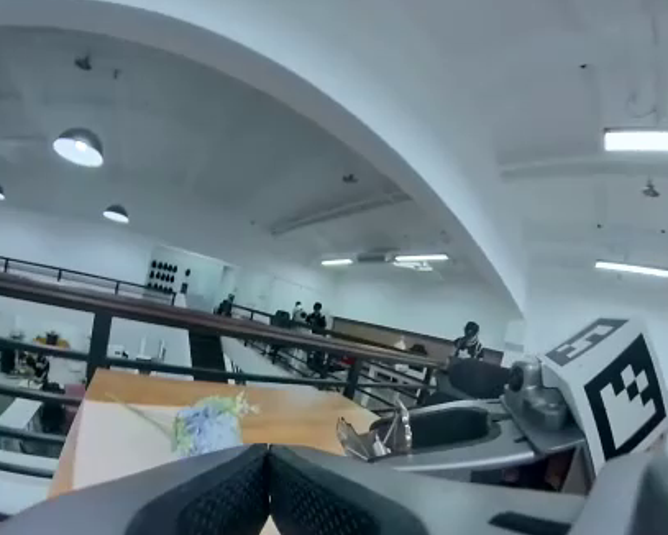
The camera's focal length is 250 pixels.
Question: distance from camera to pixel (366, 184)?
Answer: 4.32 meters.

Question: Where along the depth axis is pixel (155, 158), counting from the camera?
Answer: 3.93 meters.

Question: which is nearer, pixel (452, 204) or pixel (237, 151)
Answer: Pixel (452, 204).

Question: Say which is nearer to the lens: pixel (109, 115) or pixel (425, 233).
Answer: Pixel (109, 115).

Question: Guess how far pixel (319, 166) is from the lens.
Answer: 4.07 meters.

